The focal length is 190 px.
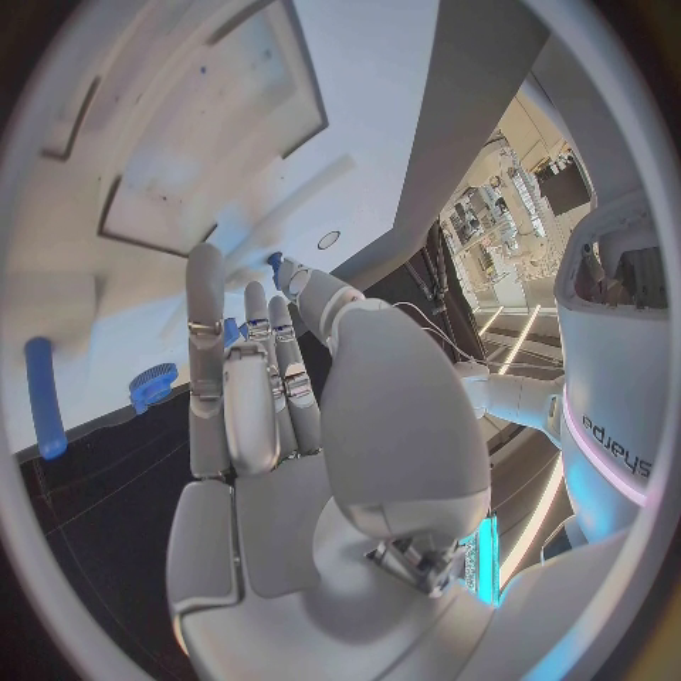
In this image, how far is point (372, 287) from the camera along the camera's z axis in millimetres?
677

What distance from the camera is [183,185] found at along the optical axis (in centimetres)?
3.9

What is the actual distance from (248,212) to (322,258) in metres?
0.12

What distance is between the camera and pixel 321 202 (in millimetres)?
114

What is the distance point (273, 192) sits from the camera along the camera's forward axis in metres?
0.08

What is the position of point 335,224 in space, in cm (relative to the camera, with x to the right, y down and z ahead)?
(0.2, -7.9, 15.2)

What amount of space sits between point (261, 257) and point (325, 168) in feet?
0.23

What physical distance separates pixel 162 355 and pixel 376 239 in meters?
0.29

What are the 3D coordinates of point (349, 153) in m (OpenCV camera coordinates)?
(0.009, -0.084, 0.088)

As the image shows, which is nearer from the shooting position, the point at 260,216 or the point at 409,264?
the point at 260,216

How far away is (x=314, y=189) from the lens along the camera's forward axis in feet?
0.33

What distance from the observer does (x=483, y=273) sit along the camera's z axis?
2.57m

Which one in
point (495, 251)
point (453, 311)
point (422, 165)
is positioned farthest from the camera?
point (495, 251)

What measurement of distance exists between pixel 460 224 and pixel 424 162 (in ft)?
11.21

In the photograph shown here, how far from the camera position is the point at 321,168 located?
8.7cm

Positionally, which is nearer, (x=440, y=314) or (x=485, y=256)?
(x=440, y=314)

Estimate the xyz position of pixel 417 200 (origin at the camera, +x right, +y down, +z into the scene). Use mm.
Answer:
(108, -143, 206)

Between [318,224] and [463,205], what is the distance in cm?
358.7

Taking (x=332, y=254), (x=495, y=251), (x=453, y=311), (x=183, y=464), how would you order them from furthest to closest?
(x=495, y=251)
(x=453, y=311)
(x=183, y=464)
(x=332, y=254)

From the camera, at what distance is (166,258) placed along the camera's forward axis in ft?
0.24

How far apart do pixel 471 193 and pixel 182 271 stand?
146.74 inches

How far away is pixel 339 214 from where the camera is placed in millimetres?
141

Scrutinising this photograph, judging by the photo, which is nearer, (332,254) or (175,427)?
(332,254)
